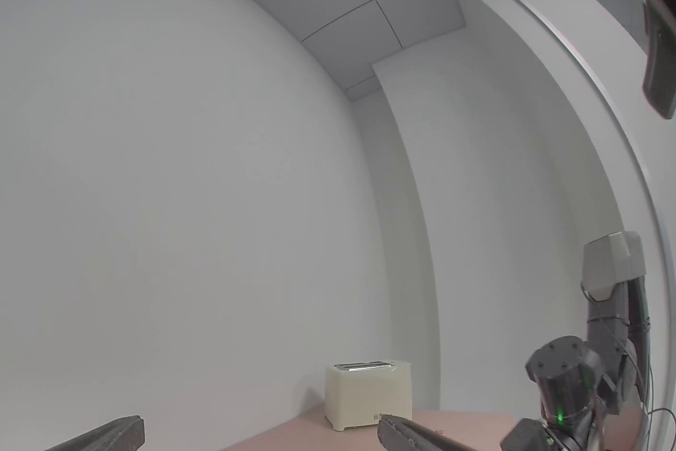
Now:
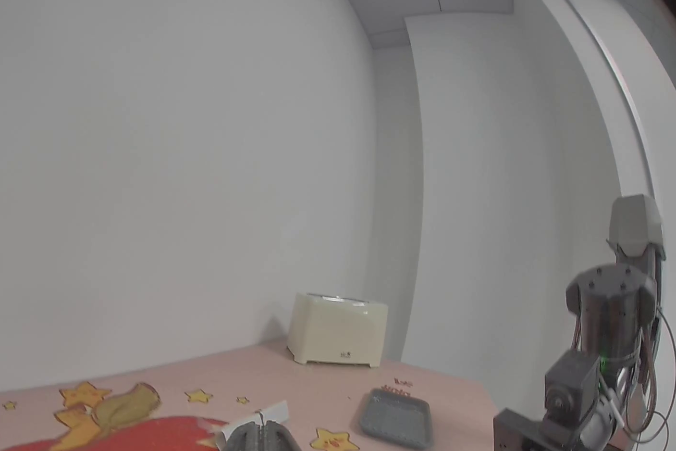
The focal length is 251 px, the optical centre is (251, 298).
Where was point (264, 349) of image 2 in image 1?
[304, 421]
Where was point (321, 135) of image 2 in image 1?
[323, 211]
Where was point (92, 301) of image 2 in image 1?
[158, 410]
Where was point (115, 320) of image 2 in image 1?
[177, 421]
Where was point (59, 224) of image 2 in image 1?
[125, 355]
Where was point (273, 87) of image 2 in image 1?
[274, 184]
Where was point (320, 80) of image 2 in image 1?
[312, 159]
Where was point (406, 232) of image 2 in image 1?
[420, 274]
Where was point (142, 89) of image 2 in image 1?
[169, 225]
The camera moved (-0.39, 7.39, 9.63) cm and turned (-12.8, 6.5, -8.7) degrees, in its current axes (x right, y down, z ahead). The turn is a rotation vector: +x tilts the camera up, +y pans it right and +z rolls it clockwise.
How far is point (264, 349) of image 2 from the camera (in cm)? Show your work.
Same point in image 1: (304, 421)
Lens distortion: too large to triangulate
Estimated depth ≈ 63.7 cm
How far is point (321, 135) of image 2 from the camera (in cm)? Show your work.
Same point in image 1: (323, 211)
Lens distortion: too large to triangulate
Estimated depth ≈ 77.9 cm
